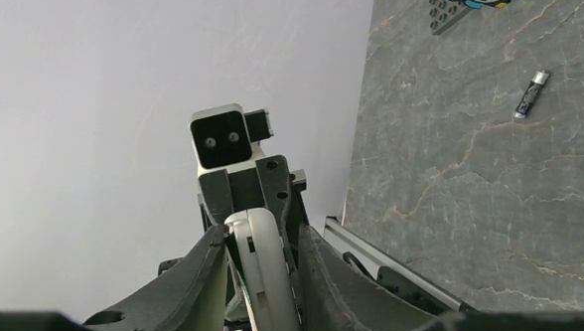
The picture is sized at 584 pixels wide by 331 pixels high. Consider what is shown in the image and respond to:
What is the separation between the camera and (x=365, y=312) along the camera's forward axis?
7.5 cm

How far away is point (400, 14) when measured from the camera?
0.61m

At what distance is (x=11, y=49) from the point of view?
59.5 centimetres

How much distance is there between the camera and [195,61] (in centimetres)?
67.5

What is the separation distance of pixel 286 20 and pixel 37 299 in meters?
0.60

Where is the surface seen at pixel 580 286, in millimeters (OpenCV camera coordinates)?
(216, 91, 327)

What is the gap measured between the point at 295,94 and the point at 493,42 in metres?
0.35

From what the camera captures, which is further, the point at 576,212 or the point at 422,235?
the point at 422,235

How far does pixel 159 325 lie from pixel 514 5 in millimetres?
457

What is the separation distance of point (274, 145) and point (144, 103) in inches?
8.71

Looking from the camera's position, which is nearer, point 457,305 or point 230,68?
point 457,305

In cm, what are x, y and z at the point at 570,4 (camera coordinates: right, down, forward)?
(22.5, -13.0, 36.5)

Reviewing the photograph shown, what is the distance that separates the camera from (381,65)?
2.122 ft

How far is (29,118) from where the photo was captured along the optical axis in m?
0.61

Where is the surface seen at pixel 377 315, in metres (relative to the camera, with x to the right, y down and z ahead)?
(0.015, 0.026, 0.074)

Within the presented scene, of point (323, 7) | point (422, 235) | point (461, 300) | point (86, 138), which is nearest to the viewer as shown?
point (461, 300)

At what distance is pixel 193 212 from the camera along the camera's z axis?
27.76 inches

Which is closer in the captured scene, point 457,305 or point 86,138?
point 457,305

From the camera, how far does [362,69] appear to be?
2.488ft

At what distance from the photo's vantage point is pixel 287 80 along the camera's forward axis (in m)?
0.72

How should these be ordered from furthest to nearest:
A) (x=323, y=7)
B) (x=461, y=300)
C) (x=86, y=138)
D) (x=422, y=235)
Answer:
(x=323, y=7)
(x=86, y=138)
(x=422, y=235)
(x=461, y=300)

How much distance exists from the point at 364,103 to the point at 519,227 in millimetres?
350

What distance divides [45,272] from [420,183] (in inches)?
22.82
